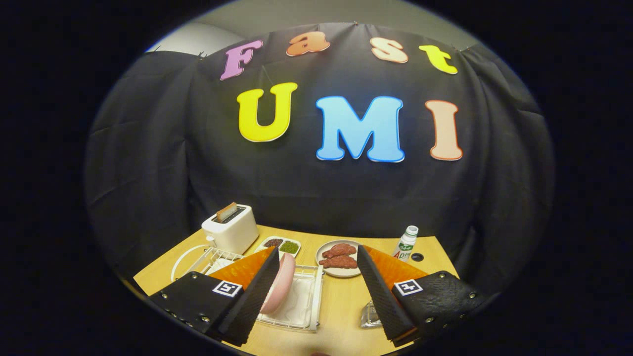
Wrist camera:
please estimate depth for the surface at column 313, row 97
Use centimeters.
approx. 58.5cm

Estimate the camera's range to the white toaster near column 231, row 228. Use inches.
approx. 19.0in

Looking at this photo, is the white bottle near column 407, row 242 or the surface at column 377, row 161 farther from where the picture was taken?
the surface at column 377, row 161

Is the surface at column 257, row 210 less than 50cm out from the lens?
no

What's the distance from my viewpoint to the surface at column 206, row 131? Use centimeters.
approx. 71.9cm

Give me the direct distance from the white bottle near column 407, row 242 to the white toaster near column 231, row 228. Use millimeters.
approx. 567mm

